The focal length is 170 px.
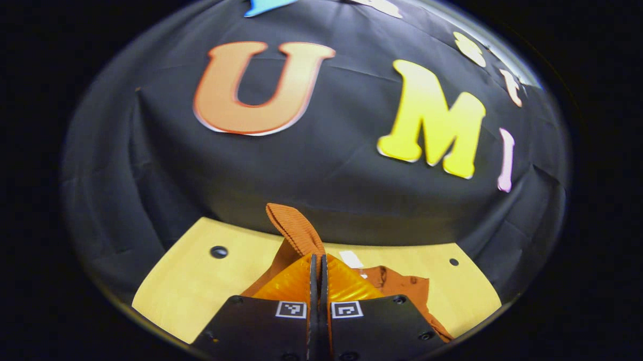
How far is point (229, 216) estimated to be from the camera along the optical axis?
46.2 centimetres

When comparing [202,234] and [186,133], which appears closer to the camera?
[186,133]

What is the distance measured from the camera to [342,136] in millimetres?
364

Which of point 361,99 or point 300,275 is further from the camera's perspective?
point 361,99

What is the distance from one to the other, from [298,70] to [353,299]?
44.3cm

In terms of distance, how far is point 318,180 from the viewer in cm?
39.5

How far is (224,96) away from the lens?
1.030 ft

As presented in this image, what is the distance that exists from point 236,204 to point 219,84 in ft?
1.213

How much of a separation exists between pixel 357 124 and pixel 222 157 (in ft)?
1.072

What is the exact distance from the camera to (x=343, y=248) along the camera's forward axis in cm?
48.9

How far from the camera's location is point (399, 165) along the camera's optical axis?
0.385 meters

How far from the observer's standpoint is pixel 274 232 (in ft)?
1.578

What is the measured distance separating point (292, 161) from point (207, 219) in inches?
14.77

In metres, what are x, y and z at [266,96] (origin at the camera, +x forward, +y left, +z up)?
(0.329, 0.123, 0.217)

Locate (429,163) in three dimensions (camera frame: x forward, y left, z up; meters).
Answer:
(0.384, -0.284, 0.052)

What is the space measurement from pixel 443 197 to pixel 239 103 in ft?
1.993

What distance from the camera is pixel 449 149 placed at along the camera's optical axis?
369 millimetres

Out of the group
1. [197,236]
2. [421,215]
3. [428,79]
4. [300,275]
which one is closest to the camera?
[300,275]

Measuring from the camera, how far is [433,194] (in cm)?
41.3

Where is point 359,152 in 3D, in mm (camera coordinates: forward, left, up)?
(374, -86, 71)

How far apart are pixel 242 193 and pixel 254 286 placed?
261mm

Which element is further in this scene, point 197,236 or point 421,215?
point 421,215

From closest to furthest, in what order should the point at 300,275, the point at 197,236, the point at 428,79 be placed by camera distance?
the point at 300,275
the point at 428,79
the point at 197,236
